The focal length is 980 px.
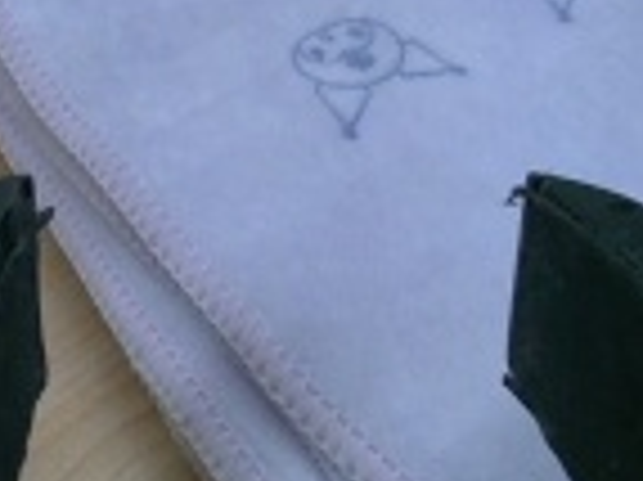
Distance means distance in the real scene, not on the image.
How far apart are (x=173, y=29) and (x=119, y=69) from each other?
14mm

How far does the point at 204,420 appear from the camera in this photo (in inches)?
5.55

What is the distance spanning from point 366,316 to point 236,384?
22 millimetres

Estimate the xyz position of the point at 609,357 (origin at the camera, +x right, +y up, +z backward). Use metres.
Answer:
(0.024, -0.010, -0.087)

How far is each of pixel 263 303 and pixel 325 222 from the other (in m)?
0.02

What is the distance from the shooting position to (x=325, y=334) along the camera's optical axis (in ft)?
0.48

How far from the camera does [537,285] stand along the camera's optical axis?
9.9cm

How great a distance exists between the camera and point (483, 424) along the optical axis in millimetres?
144

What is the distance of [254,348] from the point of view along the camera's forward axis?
0.14 metres

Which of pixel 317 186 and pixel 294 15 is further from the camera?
pixel 294 15

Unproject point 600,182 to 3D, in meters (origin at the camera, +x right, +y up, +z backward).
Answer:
(0.046, 0.010, -0.173)

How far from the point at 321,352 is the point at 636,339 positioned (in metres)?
0.07

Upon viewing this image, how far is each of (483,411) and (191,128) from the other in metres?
0.06

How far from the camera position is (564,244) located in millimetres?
94

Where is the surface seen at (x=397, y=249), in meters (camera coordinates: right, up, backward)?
(0.011, -0.001, -0.157)

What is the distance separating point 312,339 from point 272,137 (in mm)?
38

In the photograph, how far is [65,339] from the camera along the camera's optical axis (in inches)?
6.44

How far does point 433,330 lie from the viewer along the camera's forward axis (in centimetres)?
15.1

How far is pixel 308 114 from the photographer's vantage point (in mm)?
168
